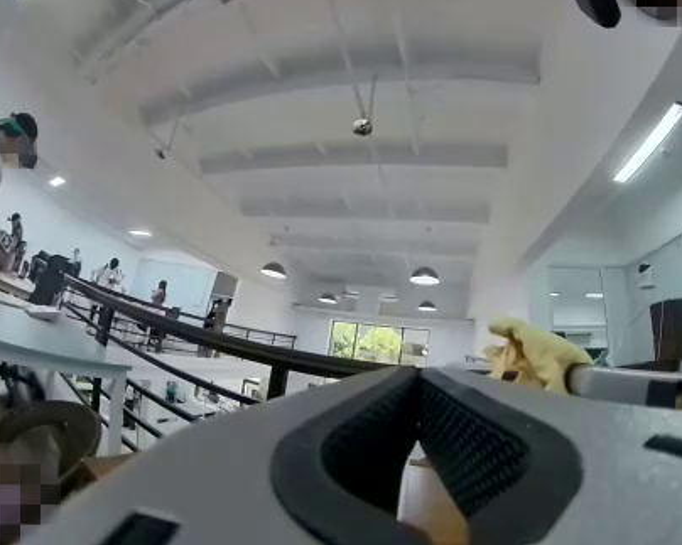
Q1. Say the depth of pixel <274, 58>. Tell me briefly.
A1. The estimated depth of pixel <274, 58> from the camera is 2.21 metres.

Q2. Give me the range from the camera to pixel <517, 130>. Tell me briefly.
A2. The range from the camera to pixel <517, 130> is 2.29 metres.

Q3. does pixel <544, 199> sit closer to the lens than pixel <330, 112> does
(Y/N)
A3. Y

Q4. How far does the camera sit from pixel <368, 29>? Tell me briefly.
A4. The distance between the lens and pixel <368, 29> is 1.72 metres.

